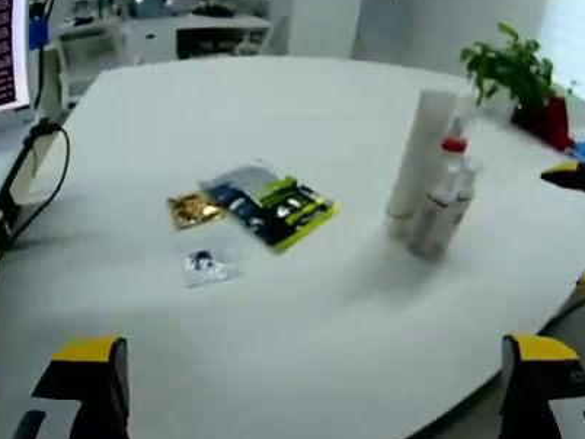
### What is the direct line distance between the surface at x=568, y=195 and the surface at x=405, y=221 in centimeters? Roughly is fine. Write numbers in words.
fifty-seven centimetres

### What is the direct line distance between the surface at x=411, y=420 and the surface at x=467, y=42 in centimeters? Roughly is fine. Write numbers in words.
three hundred three centimetres

### What is the direct line distance between the surface at x=159, y=364 and the surface at x=214, y=157 in centimeters? Roughly is fine. Write numbers in words.
thirty-four centimetres

### Tell me how far into the scene the surface at x=405, y=221 sits, measured from the camera. Give it in centimeters. Roughly is fine. Write numbers in words.
thirty-six centimetres

### Given the surface at x=568, y=195 and the surface at x=467, y=42, return the one farther from the camera.
the surface at x=467, y=42

### How much distance separates the camera from the surface at x=214, y=157 in centimeters? Roughly is fine. Write numbers in words.
forty-eight centimetres

### What's the distance from my viewpoint to the surface at x=430, y=45 in centimeters? Roughly is fine. Write numbers in words.
two hundred fifty-four centimetres

